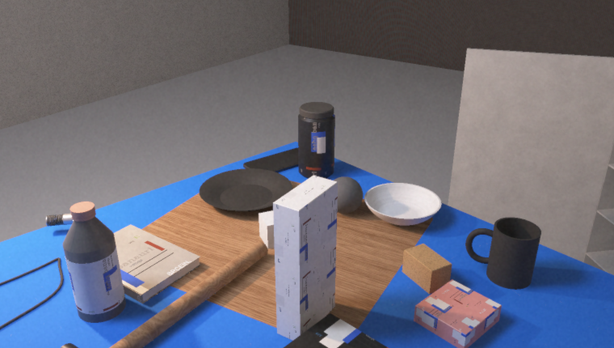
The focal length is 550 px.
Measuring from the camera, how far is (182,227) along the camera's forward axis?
981 mm

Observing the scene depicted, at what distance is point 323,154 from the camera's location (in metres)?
1.126

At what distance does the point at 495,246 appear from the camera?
815 millimetres

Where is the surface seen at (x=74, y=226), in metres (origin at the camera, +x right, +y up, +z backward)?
(-0.302, -0.068, -0.709)

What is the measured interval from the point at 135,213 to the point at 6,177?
1915mm

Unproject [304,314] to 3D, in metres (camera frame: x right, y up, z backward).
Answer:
(-0.004, -0.180, -0.704)

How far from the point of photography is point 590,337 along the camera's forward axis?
729 mm

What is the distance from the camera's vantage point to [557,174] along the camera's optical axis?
1.664m

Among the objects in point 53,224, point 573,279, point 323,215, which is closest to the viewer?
point 323,215

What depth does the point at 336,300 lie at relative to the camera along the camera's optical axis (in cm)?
79.6

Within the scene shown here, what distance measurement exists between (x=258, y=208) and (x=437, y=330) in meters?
0.406

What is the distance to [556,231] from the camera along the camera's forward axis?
68.50 inches

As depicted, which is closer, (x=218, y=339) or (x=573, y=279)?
(x=218, y=339)

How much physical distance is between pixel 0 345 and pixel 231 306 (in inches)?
11.92

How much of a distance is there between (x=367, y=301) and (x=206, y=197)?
400 millimetres

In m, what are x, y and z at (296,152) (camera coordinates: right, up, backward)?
(-0.025, 0.049, -1.264)

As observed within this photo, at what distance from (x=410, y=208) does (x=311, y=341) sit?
0.424m

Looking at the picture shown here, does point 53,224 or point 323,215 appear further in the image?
point 53,224

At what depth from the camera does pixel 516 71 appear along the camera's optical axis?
1579 millimetres

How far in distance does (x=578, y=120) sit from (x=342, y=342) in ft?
3.997

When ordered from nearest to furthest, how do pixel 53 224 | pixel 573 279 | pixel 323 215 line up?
pixel 323 215 → pixel 573 279 → pixel 53 224

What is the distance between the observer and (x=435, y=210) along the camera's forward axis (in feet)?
3.246
